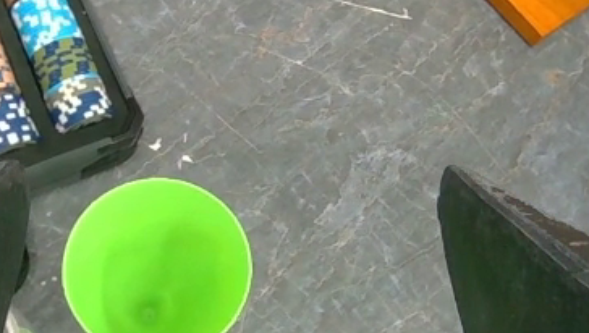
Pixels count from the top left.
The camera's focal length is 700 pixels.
**Question:** depth of the spot at pixel (322, 180)
Reply in plain English.
**Answer:** Around 53.4 cm.

**Question:** I need to know which is nearer the camera, the spot at pixel (345, 251) or the spot at pixel (544, 102). Reply in plain English.
**Answer:** The spot at pixel (345, 251) is nearer the lens.

**Question:** 20 cm: is the spot at pixel (400, 104) farther than that from the camera?
**Answer:** yes

**Question:** Estimate how far the spot at pixel (345, 251) lies from the spot at pixel (322, 180) in the physical scene. Reply in plain English.
**Answer:** Somewhere around 5.6 cm.

**Question:** Tell me the depth offset from the spot at pixel (502, 241) to the spot at pixel (405, 240). Reply in plain English.
**Answer:** Approximately 41.2 cm.

**Question:** Compute the depth of the spot at pixel (159, 105) in camera coordinates. Reply in plain English.
**Answer:** 52.6 cm from the camera.

**Question:** Find the distance between the spot at pixel (405, 240) and the spot at pixel (502, 241). Reply in plain English.
**Answer:** The distance is about 41.7 cm.

